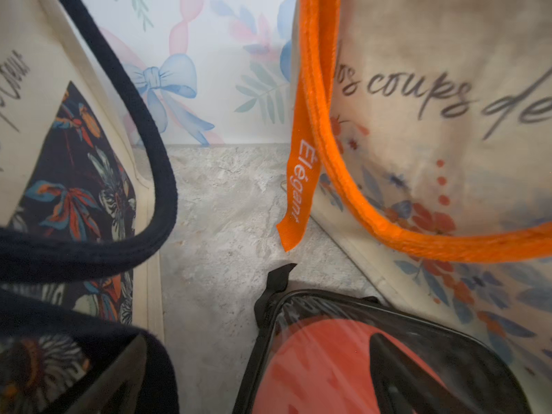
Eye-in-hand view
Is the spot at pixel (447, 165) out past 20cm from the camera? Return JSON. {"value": false}
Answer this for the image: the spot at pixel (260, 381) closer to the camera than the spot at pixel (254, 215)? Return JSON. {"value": true}
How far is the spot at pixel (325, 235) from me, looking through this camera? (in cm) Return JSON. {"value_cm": 27.8}
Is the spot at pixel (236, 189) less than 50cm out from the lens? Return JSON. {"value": true}
